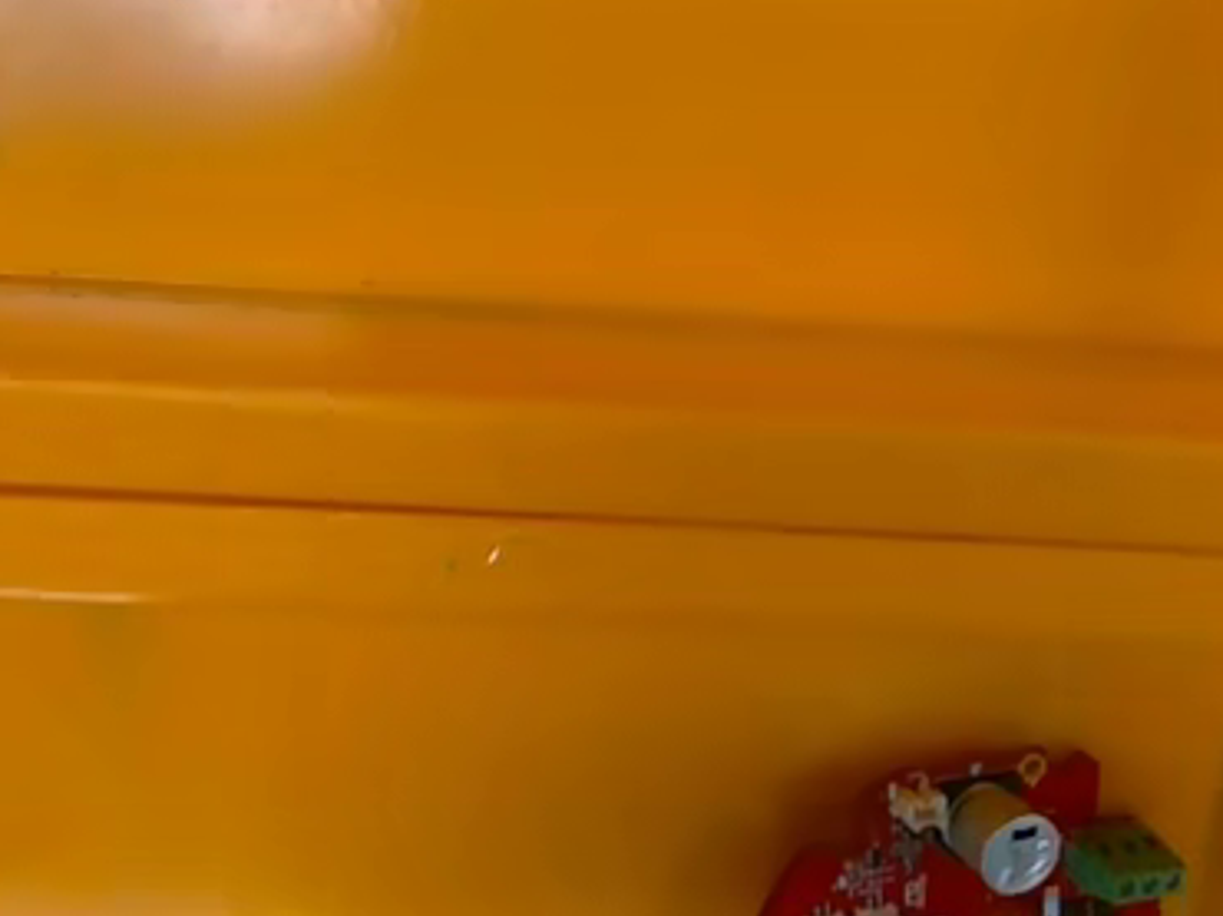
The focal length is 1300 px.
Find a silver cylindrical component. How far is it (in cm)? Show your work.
Position in the image: (999, 838)
Edges: (976, 872), (1026, 807)
Span in pixels = √((1026 - 976)² + (872 - 807)²) = 82 px
Real span ≈ 1.5 cm
Depth = focal length × real span / span in pixels = 1300 × 1.5 / 82 = 23.8 cm
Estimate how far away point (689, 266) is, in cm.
22.7
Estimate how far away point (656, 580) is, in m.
0.178
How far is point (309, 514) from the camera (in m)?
0.174
